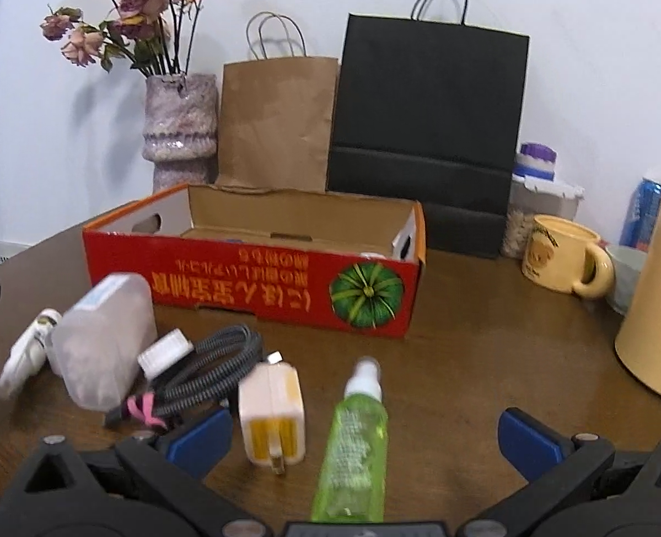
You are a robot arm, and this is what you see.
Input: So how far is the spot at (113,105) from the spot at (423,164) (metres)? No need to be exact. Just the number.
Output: 0.67
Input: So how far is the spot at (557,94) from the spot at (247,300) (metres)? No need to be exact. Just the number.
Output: 0.57
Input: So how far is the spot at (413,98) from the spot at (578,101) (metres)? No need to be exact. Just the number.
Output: 0.29
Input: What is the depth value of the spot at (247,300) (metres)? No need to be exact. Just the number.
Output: 0.35
